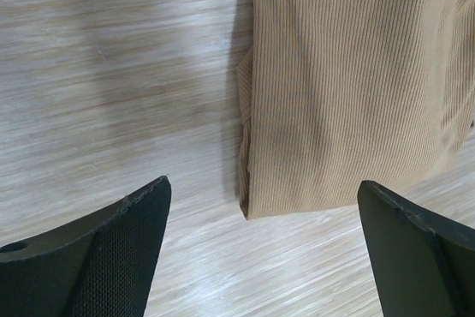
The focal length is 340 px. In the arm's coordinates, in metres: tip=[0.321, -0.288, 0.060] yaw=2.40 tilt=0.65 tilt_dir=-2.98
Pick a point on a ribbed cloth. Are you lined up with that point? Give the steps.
Ribbed cloth: pixel (362, 74)
Where the gripper would land, going straight down: (232, 149)
Gap right in the picture ≈ 0.056 m
Gap up in the picture ≈ 0.044 m
Picture right, in the arm's axes = (cos(yaw), sin(yaw)) = (cos(2.40), sin(2.40)) = (-0.737, 0.675)
Picture up, in the arm's axes = (-sin(yaw), cos(yaw)) = (-0.675, -0.737)
Move = gap right × picture right + gap up × picture up = 0.056 × (-0.737, 0.675) + 0.044 × (-0.675, -0.737) = (-0.071, 0.005) m
New position = tip + move = (0.321, -0.288) + (-0.071, 0.005) = (0.250, -0.283) m
Distance to move = √((-0.071)² + 0.005²) = 0.071 m
Lined up (within 0.02 m)? 0.071 ≥ 0.02, so no
